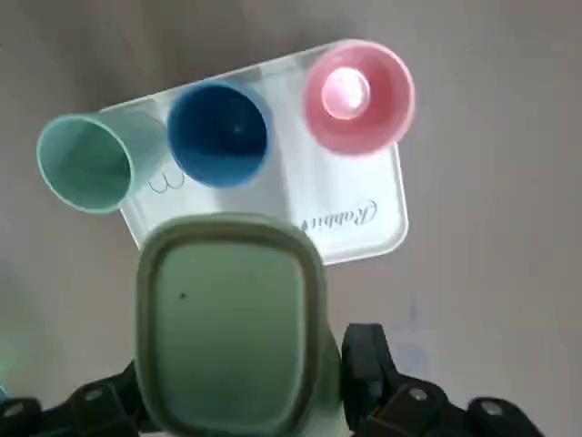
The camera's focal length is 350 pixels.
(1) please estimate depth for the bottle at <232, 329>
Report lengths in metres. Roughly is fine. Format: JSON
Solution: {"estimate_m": 0.10}
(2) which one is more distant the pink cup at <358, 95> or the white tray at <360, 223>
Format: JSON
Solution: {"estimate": "white tray"}
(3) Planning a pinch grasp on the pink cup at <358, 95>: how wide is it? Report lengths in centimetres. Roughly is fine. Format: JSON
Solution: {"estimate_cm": 8}
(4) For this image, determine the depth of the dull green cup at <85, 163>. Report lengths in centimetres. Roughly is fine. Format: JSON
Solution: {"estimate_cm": 32}
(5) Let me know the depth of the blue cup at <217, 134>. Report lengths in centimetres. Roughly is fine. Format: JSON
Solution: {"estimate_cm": 34}
